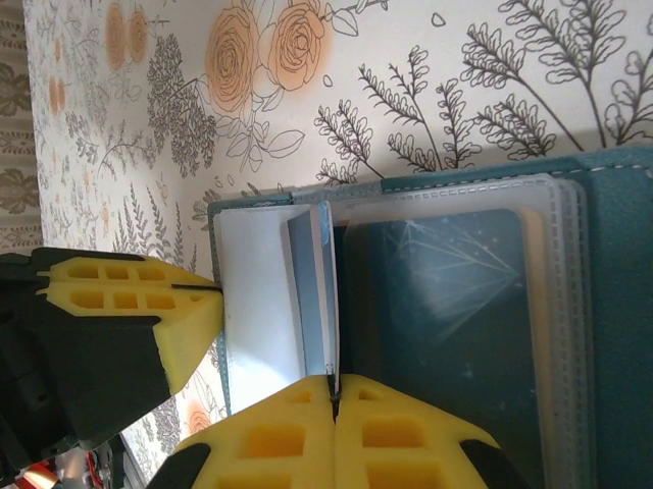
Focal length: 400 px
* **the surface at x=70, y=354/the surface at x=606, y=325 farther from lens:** The surface at x=70, y=354.
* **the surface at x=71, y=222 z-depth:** 407 mm.
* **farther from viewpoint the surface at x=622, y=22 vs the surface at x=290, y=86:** The surface at x=290, y=86.
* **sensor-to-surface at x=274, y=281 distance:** 141 mm.
